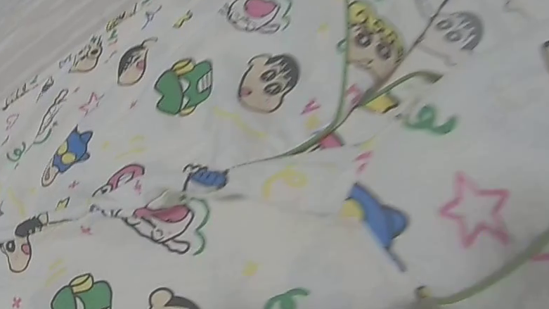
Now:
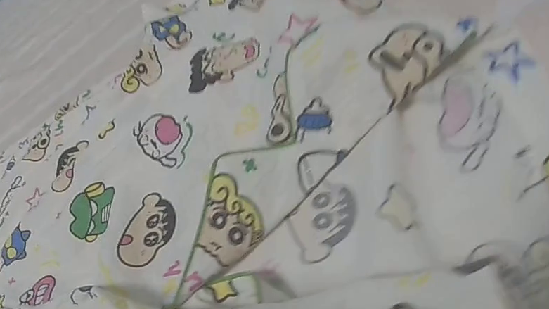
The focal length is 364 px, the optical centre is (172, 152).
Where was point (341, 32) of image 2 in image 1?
out of view
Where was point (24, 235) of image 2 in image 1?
[85, 136]
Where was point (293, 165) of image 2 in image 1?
[412, 0]
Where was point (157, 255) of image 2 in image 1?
[286, 99]
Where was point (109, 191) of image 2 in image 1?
[202, 64]
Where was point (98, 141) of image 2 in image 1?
[172, 31]
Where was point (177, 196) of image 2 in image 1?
[292, 49]
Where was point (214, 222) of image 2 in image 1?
[359, 41]
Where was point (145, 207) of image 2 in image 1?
[255, 67]
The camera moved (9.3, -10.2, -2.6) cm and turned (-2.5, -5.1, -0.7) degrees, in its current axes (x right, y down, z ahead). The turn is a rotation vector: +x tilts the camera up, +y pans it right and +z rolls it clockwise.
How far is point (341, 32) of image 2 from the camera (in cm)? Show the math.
Match in image 1: out of view, so can't triangulate
Depth ≈ 18.7 cm
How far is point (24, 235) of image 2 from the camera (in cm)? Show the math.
Match in image 1: (85, 136)
Lens distortion: too large to triangulate
Depth ≈ 31.8 cm
